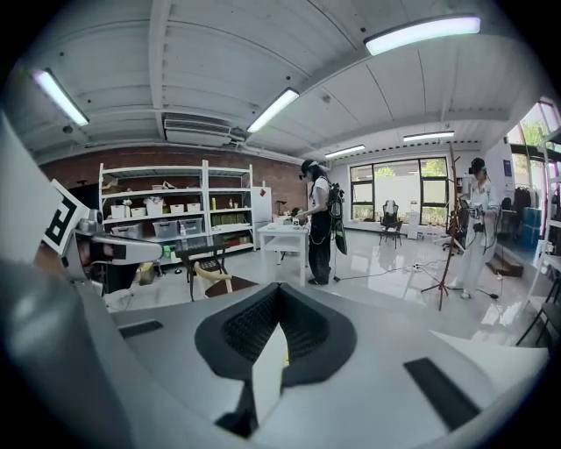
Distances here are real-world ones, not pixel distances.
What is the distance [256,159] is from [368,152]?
386.8cm

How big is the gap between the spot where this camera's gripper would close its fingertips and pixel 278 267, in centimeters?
230.8

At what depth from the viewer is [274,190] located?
13.296 ft

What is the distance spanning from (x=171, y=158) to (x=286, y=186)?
332.5 centimetres

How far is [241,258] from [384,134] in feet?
15.311

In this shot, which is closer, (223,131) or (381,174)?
(223,131)

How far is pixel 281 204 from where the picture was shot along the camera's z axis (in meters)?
4.244

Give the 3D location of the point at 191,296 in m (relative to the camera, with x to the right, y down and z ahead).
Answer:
(-1.069, 0.876, 1.269)

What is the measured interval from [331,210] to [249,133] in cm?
279.0

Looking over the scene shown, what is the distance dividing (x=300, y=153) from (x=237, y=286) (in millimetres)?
4309

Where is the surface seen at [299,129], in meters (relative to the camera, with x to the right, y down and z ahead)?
(0.421, -2.281, 2.836)

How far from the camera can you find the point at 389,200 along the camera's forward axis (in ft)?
12.180

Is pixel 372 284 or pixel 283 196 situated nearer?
pixel 372 284

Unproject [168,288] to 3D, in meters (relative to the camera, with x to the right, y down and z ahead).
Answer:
(-1.643, 0.961, 1.457)

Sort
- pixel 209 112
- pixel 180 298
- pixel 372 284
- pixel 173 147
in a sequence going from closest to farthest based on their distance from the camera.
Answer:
pixel 180 298 → pixel 372 284 → pixel 209 112 → pixel 173 147

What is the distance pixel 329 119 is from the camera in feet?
7.730

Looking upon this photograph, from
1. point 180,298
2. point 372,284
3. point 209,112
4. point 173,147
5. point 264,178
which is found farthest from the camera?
point 264,178

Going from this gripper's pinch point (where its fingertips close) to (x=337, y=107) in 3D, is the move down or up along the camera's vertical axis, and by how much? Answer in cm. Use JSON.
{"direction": "up", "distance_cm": 222.3}

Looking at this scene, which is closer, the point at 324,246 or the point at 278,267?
the point at 324,246

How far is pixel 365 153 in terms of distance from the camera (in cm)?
401.7

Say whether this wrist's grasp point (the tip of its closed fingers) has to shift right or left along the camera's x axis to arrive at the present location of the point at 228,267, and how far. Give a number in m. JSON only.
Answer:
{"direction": "left", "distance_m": 0.979}

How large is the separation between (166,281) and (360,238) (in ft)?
15.876

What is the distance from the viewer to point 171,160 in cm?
229.3

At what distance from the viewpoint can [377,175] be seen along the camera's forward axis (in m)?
4.146

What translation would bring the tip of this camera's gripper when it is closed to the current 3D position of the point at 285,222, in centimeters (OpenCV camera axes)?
(5.4, -5.9, 178.4)

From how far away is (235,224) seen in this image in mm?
2864

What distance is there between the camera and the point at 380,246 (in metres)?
2.892
